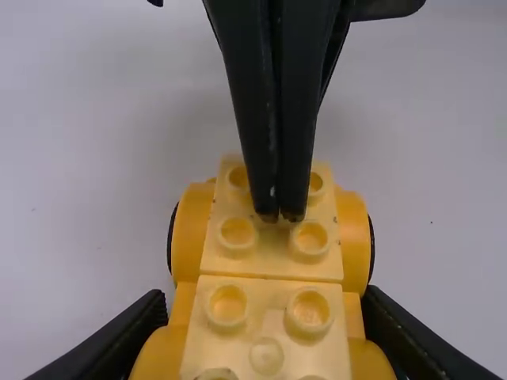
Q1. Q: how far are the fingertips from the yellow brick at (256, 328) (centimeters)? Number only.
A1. 4

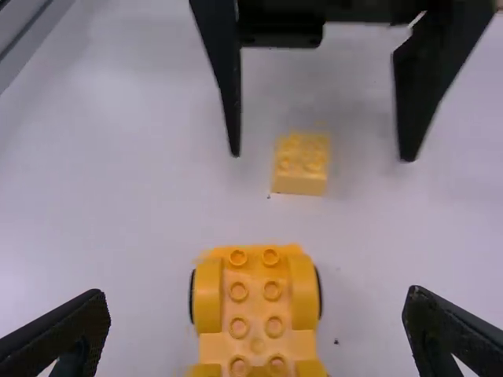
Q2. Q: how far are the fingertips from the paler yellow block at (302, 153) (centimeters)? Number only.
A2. 12

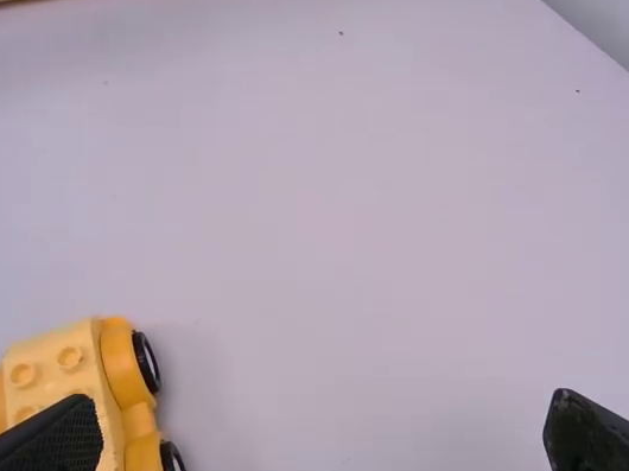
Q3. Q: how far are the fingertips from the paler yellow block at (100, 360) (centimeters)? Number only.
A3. 11

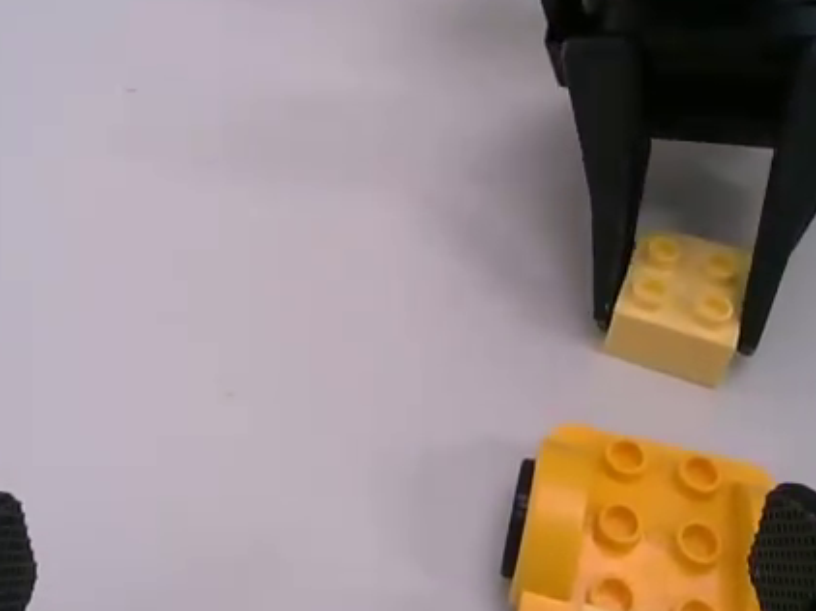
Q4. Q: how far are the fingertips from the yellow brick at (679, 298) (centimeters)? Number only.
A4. 14

